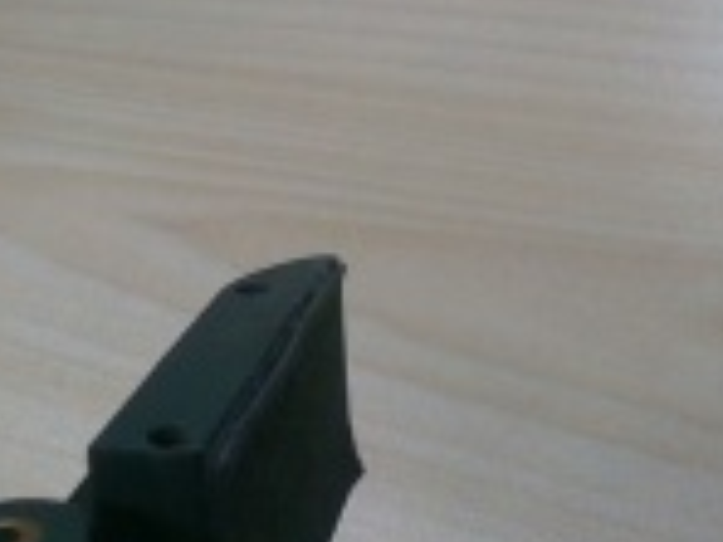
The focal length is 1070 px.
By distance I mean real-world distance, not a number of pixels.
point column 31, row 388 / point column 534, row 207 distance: 0.08 m.
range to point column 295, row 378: 0.08 m.
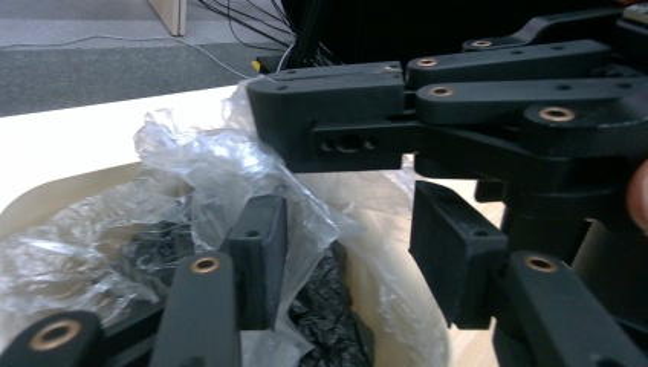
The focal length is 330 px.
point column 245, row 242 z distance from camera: 0.07 m.
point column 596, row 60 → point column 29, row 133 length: 0.41 m.
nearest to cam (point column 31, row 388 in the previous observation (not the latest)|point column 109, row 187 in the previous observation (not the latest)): Point column 31, row 388 in the previous observation (not the latest).
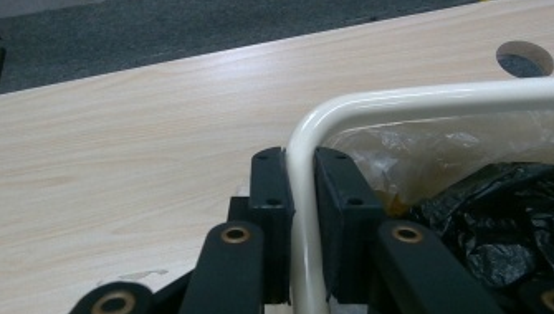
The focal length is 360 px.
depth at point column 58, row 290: 0.26 m.
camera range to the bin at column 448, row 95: 0.12 m.
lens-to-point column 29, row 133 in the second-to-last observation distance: 0.31 m.
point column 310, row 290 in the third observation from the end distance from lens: 0.09 m.
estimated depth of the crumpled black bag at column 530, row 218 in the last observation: 0.09 m.
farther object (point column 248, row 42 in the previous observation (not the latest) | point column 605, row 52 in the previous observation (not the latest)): Point column 248, row 42 in the previous observation (not the latest).
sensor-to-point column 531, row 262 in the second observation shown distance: 0.07 m.
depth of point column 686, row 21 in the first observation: 0.19 m.
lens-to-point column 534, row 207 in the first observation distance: 0.17 m.
